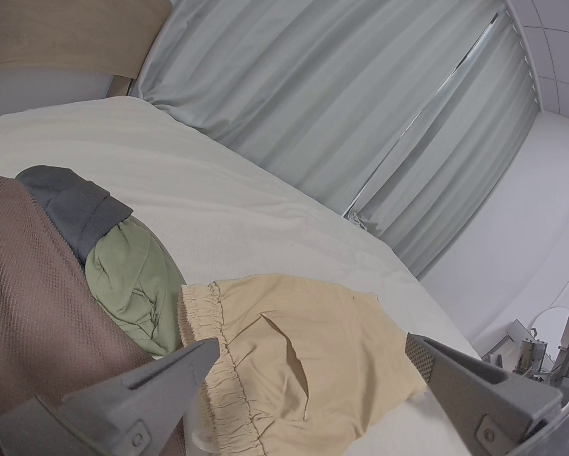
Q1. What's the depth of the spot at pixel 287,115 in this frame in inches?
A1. 38.6 inches

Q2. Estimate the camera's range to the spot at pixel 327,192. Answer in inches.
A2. 49.7 inches

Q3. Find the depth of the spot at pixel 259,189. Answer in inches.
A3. 28.2 inches

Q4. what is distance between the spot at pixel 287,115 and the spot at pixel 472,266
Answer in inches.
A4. 84.9 inches

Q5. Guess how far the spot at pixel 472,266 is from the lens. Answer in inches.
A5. 57.8 inches

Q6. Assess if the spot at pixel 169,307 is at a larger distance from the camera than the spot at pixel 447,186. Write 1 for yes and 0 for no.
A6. 0

